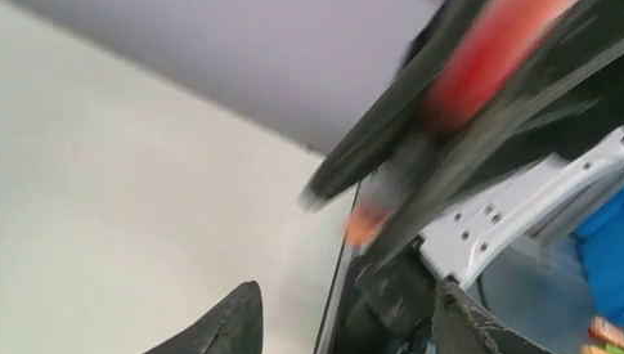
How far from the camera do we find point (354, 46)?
27.89 inches

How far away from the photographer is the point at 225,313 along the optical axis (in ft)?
0.380

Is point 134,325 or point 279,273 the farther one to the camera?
point 279,273

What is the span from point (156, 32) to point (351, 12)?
0.263m

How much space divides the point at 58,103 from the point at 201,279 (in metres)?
0.263

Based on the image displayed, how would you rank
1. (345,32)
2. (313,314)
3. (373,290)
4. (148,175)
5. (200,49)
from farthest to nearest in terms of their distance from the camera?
(200,49), (345,32), (148,175), (313,314), (373,290)

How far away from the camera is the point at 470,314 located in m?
0.109

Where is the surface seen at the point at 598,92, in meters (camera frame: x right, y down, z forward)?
(0.075, -0.022, 0.141)

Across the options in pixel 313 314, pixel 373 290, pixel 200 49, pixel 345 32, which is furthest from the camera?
pixel 200 49

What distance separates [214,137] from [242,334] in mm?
596

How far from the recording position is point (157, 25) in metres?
0.753

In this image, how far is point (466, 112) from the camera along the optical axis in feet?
0.367

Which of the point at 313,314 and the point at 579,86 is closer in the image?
the point at 579,86

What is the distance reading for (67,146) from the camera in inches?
23.71

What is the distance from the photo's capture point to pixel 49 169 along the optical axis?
1.888 ft

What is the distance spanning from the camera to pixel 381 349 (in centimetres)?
51.7

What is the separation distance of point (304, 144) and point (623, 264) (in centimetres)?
47.7

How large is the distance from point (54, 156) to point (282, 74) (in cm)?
30.3

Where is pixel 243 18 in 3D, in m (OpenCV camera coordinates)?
(-0.084, -0.196, 0.721)

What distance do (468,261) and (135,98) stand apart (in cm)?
44.8

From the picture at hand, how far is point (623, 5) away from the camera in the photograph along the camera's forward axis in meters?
0.111

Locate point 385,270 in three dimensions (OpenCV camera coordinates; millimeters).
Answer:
(64, 82, 475)

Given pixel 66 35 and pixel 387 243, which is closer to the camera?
pixel 387 243
